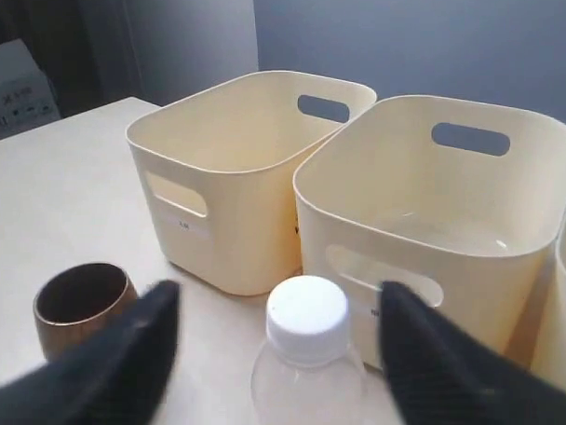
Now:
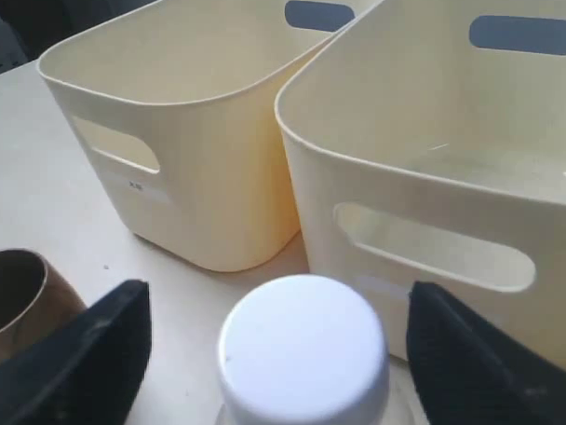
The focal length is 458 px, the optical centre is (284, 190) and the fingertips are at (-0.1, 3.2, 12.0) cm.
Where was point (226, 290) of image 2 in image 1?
[241, 309]
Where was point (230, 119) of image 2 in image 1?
[262, 185]
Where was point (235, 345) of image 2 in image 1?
[275, 301]
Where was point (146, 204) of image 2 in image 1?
[190, 239]
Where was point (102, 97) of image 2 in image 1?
[177, 162]
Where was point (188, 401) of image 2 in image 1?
[212, 386]
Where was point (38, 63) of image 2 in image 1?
[125, 132]
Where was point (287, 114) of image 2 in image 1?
[301, 184]
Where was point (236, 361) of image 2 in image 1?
[278, 309]
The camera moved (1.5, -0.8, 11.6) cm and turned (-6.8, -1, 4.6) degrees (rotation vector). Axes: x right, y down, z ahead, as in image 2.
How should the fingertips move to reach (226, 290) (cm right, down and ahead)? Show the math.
Match in image 1: (241, 309)
Lens distortion: small
With the camera's turn undone = (241, 309) rotated by (6.8, 1, -4.6) degrees = (257, 255)
Parallax in y = 255 - 290 = -35 px
Pixels from centre = 255 - 190 = 65 px
Depth = (focal length × move down - pixels from centre × move ahead) / parallax = (458 × (-0.8) - 65 × 11.6) / (-35) = (-366.4 - 754) / (-35) = -1120.4 / (-35) = 32.0 cm
Right of the camera = (x - centre x) × depth / focal length = (226 - 284) × 32.0 / 458 = -4.1 cm
Down from the camera = (y - centre y) × depth / focal length = (290 - 190) × 32.0 / 458 = 7.0 cm
From the fingertips = (right, down, depth) - fingertips = (-4.1, 7.0, 32.0) - (-0.1, 3.2, 12.0) = (-4.0, 3.8, 20.0) cm
Between the fingers? no
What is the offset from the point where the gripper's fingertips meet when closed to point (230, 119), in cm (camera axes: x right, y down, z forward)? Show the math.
Match in image 1: (262, 185)
Lens distortion: small
With the camera's turn undone = (262, 185) rotated by (6.8, 1, -4.6) degrees = (267, 132)
Parallax in x = 267 - 230 = 37 px
Pixels from centre = 267 - 284 = -17 px
Depth = (focal length × move right - pixels from centre × move ahead) / parallax = (458 × 1.5 - (-17) × 11.6) / 37 = (687 - (-197.2)) / 37 = 884.2 / 37 = 23.9 cm
Right of the camera = (x - centre x) × depth / focal length = (230 - 284) × 23.9 / 458 = -2.8 cm
Down from the camera = (y - centre y) × depth / focal length = (119 - 190) × 23.9 / 458 = -3.7 cm
From the fingertips = (right, down, depth) - fingertips = (-2.8, -3.7, 23.9) - (-0.1, 3.2, 12.0) = (-2.7, -6.9, 11.9) cm
Between the fingers? no
